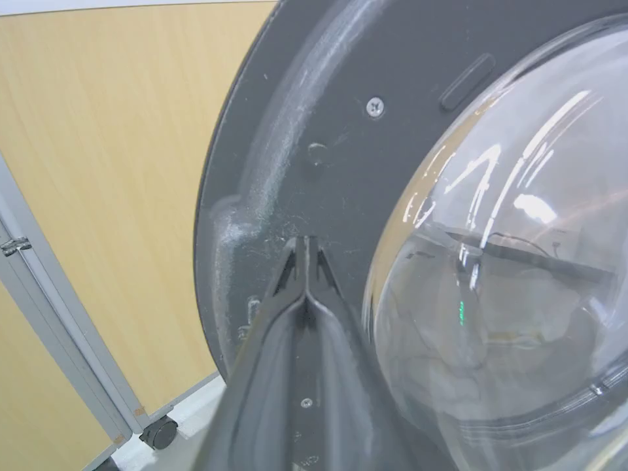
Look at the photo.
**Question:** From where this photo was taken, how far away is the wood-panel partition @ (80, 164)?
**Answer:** 20in.

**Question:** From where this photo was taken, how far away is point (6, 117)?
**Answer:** 17in.

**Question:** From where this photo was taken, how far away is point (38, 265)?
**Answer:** 20in.

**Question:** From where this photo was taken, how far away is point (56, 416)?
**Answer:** 24in.

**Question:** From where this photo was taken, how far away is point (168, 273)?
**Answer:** 26in.

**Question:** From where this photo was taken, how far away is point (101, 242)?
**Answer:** 22in.

